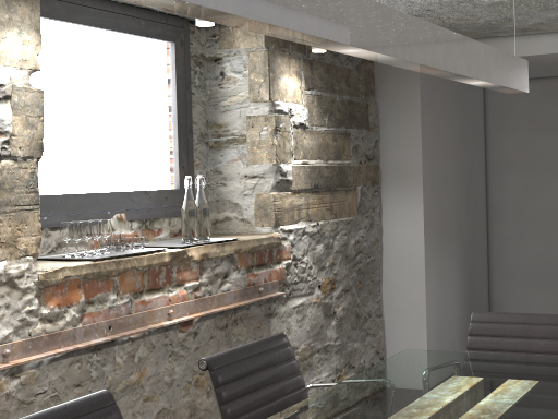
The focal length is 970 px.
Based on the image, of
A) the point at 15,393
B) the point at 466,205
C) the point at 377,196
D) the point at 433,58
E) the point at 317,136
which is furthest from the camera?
the point at 466,205

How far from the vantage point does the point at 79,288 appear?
355 cm

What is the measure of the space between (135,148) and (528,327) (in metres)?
2.02

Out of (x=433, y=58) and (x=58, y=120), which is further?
(x=58, y=120)

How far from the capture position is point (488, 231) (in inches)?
279

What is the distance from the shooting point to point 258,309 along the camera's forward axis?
4670 mm

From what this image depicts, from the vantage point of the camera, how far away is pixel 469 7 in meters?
4.58

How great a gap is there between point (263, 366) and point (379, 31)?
4.41 ft

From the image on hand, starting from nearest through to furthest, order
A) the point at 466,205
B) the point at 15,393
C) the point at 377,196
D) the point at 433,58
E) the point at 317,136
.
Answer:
the point at 433,58, the point at 15,393, the point at 317,136, the point at 377,196, the point at 466,205

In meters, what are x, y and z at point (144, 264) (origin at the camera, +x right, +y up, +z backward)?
(-0.52, -0.21, -3.87)

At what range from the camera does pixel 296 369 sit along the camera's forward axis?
325 cm

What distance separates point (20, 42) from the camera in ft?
10.9

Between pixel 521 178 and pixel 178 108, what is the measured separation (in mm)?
3166

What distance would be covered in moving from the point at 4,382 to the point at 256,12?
202cm

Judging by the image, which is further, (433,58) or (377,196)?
(377,196)

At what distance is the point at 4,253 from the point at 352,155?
2.78 meters

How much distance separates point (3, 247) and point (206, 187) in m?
1.81

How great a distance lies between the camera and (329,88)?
17.7ft

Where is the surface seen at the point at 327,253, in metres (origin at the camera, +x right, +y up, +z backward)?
(0.27, -0.24, -5.35)

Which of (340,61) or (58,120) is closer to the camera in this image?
(58,120)

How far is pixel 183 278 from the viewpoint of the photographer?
4.12 meters

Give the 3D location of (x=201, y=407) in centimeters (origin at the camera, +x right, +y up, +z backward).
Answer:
(-33, -86, -426)

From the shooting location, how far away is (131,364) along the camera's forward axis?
382 cm
